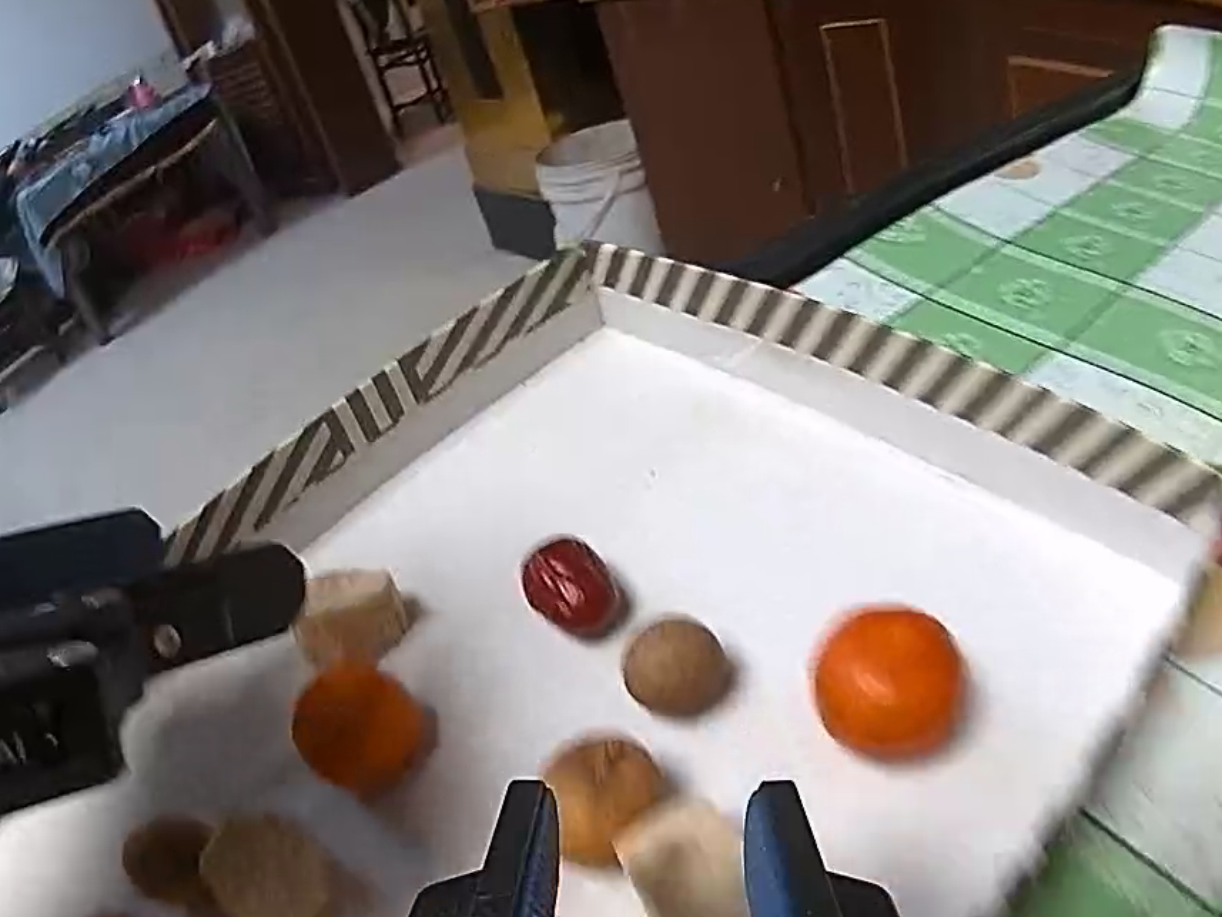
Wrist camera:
Q: In standard image coordinates, where y grows downward, which of the pale cut chunk or the red date has the smaller y value?
A: the red date
Q: Starting a slow downward pan at the top of the picture, which would a viewer see before the other: the red date or the pale cut chunk?
A: the red date
Q: Should the photographer's focus distance for the pale cut chunk be set farther or nearer compared with that for the red date?
A: nearer
